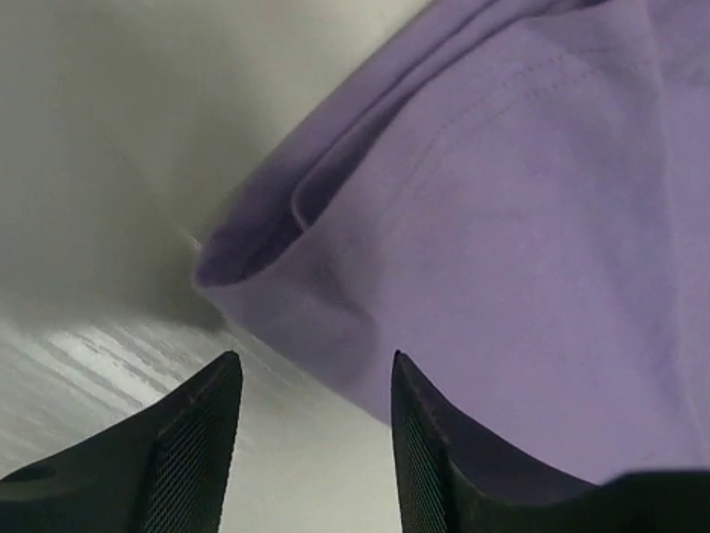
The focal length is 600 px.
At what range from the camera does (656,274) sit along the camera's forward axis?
23.0 cm

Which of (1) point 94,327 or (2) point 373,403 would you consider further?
(2) point 373,403

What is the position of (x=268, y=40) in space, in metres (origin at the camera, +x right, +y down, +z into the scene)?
(-0.018, -0.046, 0.124)

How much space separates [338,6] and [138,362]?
0.096m

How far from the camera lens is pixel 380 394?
19.2cm

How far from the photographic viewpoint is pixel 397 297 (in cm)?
17.7

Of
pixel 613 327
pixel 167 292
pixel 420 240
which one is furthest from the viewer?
pixel 613 327

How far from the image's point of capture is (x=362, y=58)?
0.135 metres

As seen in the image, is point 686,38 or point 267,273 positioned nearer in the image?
point 267,273

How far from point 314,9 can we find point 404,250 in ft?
0.231

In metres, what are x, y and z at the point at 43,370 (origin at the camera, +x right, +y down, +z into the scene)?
(-0.073, 0.024, 0.136)

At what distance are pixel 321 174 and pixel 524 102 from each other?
6.2cm

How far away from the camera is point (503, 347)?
21.2 centimetres

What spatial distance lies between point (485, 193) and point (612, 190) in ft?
0.166

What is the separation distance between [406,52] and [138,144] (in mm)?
63

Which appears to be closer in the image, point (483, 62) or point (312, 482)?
point (483, 62)

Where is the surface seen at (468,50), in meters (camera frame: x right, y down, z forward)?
(0.027, -0.052, 0.146)

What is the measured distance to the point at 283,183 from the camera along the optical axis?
0.462ft

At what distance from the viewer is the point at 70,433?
14.8 cm

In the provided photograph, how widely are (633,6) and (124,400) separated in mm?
164

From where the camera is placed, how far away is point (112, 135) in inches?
4.65

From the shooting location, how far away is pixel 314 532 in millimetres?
218

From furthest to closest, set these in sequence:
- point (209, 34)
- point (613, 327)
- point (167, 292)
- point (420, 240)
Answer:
point (613, 327) → point (420, 240) → point (167, 292) → point (209, 34)
